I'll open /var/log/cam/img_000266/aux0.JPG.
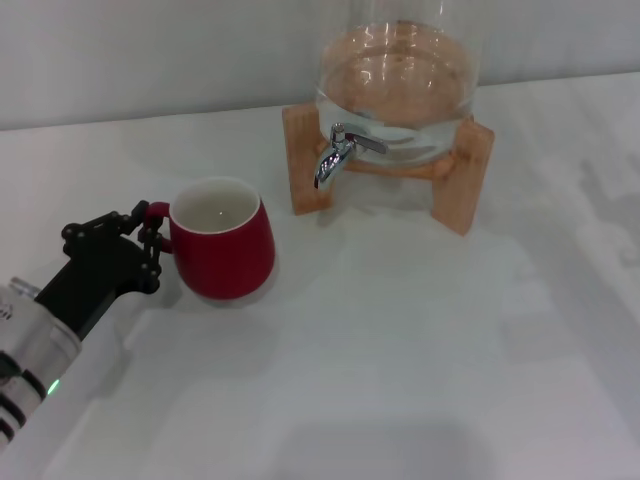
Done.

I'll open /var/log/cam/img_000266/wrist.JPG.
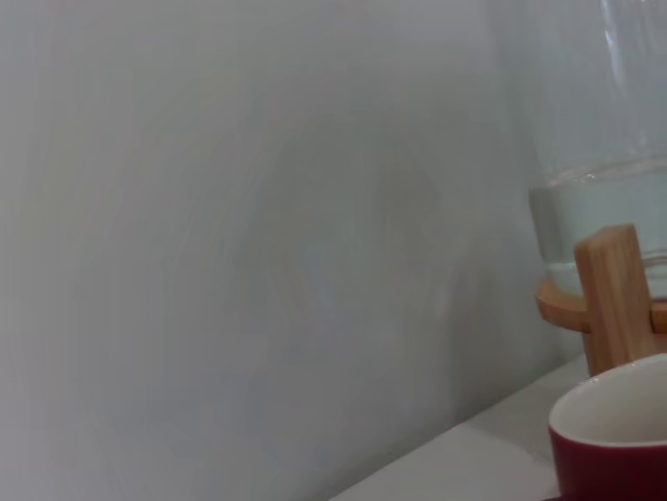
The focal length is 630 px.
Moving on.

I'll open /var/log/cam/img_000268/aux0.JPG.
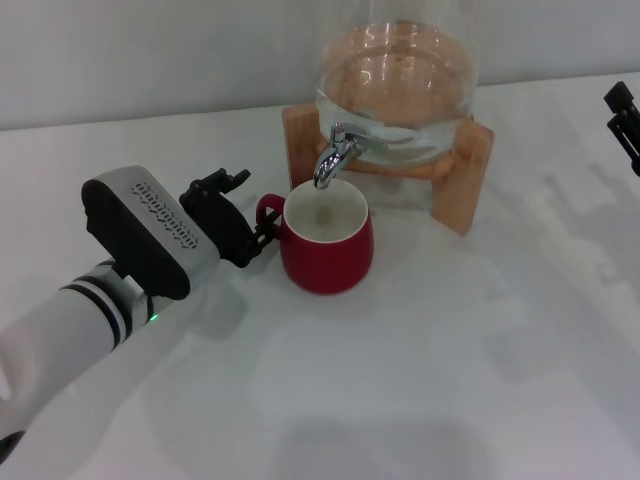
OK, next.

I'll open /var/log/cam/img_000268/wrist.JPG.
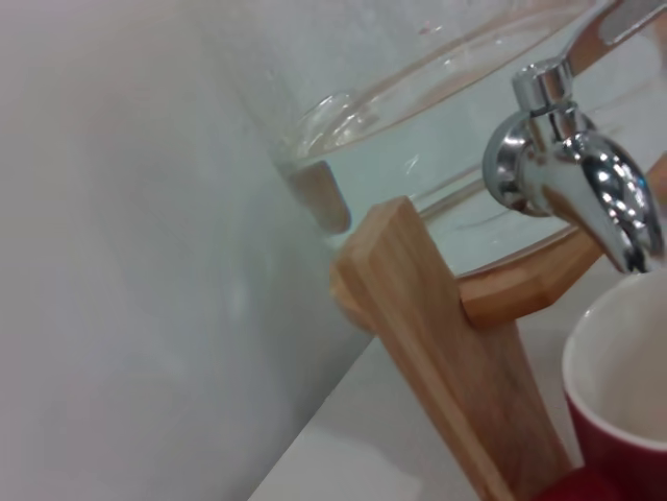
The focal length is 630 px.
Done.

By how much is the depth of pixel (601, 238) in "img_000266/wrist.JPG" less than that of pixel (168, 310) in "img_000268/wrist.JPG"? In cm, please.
5.9cm

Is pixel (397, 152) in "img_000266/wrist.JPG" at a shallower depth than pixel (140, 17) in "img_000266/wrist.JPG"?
no

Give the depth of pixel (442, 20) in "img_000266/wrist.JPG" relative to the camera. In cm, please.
roughly 45.6cm

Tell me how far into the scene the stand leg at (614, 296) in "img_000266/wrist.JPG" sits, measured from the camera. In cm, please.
roughly 27.4cm

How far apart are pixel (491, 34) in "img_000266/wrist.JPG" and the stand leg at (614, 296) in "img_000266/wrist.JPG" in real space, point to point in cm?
roughly 27.1cm

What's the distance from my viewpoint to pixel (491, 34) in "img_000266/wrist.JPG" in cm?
roughly 47.6cm

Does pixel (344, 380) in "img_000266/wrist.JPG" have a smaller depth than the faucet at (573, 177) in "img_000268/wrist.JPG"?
no

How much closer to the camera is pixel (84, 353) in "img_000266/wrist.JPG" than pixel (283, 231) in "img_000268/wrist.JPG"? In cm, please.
5.4cm

